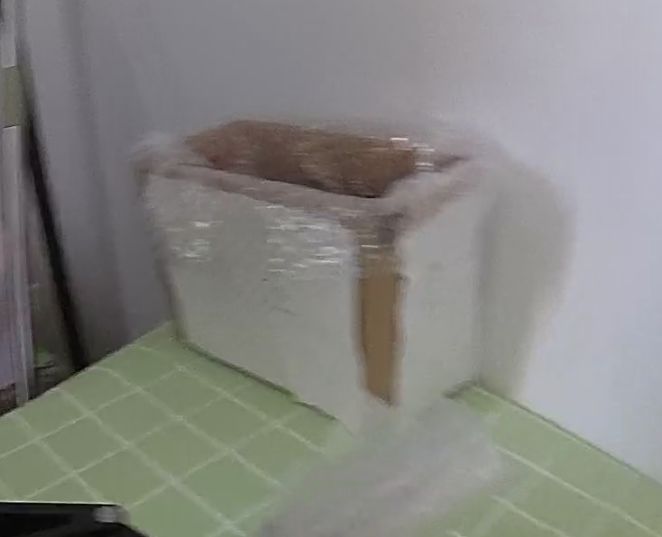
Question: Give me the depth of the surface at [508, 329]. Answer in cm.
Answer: 45.3

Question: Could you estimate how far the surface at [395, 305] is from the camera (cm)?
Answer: 35.5

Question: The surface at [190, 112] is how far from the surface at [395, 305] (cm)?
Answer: 33.0

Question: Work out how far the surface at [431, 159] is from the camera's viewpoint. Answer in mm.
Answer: 414

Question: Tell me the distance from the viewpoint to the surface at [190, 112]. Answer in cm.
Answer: 59.2

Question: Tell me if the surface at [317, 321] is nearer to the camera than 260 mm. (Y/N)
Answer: N.

